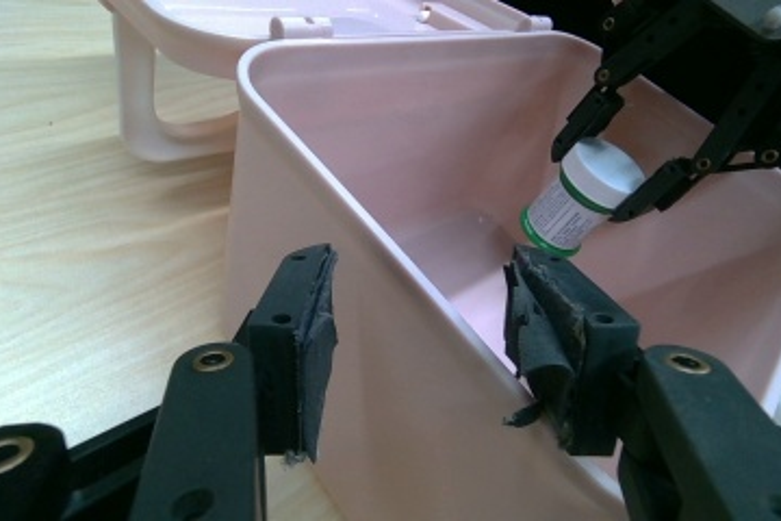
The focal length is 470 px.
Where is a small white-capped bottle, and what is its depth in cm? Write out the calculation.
Pixel: (599, 179)
Endpoints: (558, 178), (603, 219)
Apparent span = √((603 - 558)² + (219 - 178)²) = 61 px
True span ≈ 3.0 cm
Distance from the camera = focal length × true span / apparent span = 470 × 3.0 / 61 = 23.1 cm
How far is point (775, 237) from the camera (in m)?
0.21
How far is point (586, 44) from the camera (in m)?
0.25
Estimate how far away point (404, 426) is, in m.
0.11
